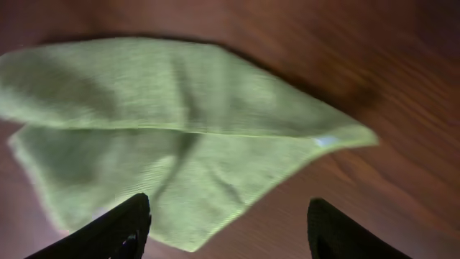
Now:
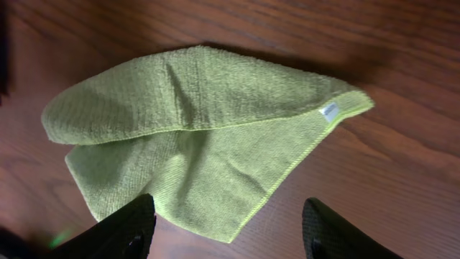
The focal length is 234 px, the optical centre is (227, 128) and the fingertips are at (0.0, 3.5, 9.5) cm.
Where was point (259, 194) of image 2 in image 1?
[235, 205]
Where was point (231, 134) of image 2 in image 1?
[222, 142]
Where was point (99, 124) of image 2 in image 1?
[74, 104]
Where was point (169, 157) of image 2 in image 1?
[151, 157]
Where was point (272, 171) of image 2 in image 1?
[255, 183]
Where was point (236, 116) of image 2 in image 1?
[242, 127]
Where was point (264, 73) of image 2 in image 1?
[277, 90]
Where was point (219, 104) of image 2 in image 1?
[226, 110]
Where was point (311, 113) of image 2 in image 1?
[312, 137]
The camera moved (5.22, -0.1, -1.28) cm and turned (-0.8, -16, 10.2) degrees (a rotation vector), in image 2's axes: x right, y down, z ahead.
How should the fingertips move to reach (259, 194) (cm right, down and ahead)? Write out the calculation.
Same point in image 1: (235, 205)
Lens distortion: small
Corrected for the turn = (235, 205) rotated by (0.8, 16, -10.2) degrees = (317, 197)
Parallax in x = 317 - 259 = 58 px
Pixels from centre = 317 - 227 = 90 px
Depth = (focal length * move right - pixels from centre * move ahead) / parallax = (234 * 5.22 - 90 * (-1.28)) / 58 = (1221.48 - (-115.2)) / 58 = 1336.68 / 58 = 23.0 cm
Right of the camera = (x - centre x) * depth / focal length = (259 - 227) * 23.0 / 234 = 3.1 cm
Down from the camera = (y - centre y) * depth / focal length = (194 - 128) * 23.0 / 234 = 6.5 cm
Offset = (right, down, depth) - fingertips = (3.1, 6.5, 23.0) - (0.0, 3.5, 9.5) = (3.1, 3.0, 13.5) cm
Would the fingertips close on that exact spot? no
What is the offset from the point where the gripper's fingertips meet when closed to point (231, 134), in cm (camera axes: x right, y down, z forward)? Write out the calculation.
Same point in image 1: (222, 142)
Lens distortion: small
Corrected for the turn = (222, 142) rotated by (0.8, 16, -10.2) degrees = (291, 134)
Parallax in x = 291 - 231 = 60 px
Pixels from centre = 291 - 227 = 64 px
Depth = (focal length * move right - pixels from centre * move ahead) / parallax = (234 * 5.22 - 64 * (-1.28)) / 60 = (1221.48 - (-81.92)) / 60 = 1303.4 / 60 = 21.7 cm
Right of the camera = (x - centre x) * depth / focal length = (231 - 227) * 21.7 / 234 = 0.4 cm
Down from the camera = (y - centre y) * depth / focal length = (134 - 128) * 21.7 / 234 = 0.6 cm
Offset = (right, down, depth) - fingertips = (0.4, 0.6, 21.7) - (0.0, 3.5, 9.5) = (0.4, -2.9, 12.2) cm
Would the fingertips close on that exact spot? no
